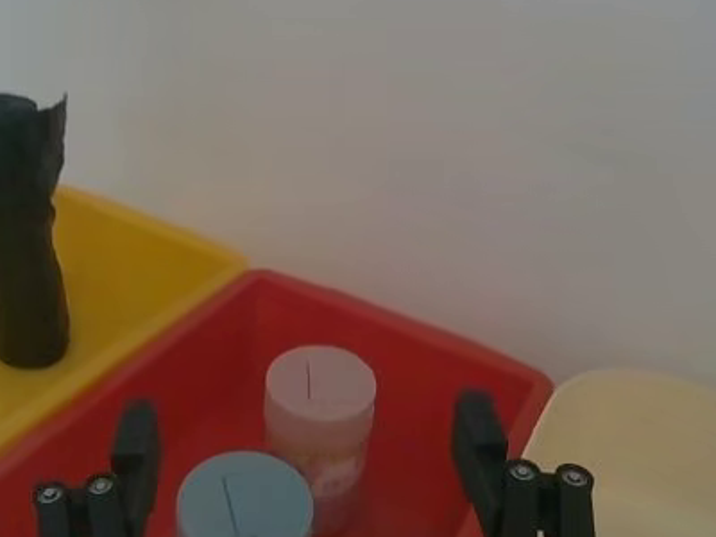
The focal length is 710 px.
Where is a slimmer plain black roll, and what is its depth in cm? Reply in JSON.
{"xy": [17, 233], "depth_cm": 38.5}
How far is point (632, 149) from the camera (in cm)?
36.2
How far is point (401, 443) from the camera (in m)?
0.40
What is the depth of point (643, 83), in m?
0.35
